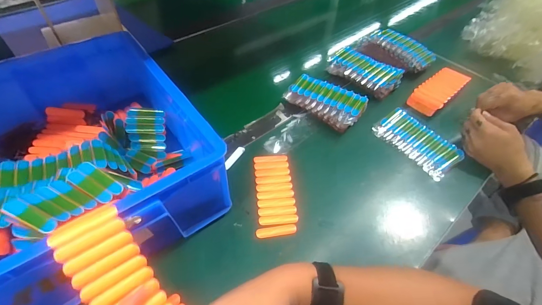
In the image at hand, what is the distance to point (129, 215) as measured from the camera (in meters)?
0.30

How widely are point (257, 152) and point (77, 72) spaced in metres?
0.39

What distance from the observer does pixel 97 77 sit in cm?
55.8

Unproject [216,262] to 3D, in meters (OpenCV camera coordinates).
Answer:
(-0.083, 0.166, 0.418)

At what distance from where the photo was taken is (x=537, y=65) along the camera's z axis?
0.67m

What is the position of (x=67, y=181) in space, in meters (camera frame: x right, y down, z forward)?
(-0.244, 0.035, 0.331)

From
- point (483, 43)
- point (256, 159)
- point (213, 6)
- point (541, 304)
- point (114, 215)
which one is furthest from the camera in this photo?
point (213, 6)

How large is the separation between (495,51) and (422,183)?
1.781 ft

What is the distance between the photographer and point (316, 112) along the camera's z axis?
573 millimetres

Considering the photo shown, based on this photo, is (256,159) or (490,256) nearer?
(256,159)

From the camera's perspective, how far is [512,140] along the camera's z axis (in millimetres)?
483

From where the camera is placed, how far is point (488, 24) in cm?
77.4

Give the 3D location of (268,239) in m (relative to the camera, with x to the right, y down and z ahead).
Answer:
(-0.004, 0.135, 0.429)

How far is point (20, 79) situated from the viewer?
19.51 inches

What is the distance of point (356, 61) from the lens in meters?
0.67

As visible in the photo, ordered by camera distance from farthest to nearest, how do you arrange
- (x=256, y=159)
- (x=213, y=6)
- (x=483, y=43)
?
(x=213, y=6), (x=483, y=43), (x=256, y=159)

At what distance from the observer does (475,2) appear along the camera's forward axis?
0.85 metres

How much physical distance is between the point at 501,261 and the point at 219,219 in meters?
0.62

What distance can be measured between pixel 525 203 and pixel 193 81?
1790 mm

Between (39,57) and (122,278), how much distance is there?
458 millimetres

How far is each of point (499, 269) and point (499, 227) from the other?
0.19 metres

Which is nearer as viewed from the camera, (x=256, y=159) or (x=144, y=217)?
(x=144, y=217)

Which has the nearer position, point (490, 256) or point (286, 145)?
point (286, 145)
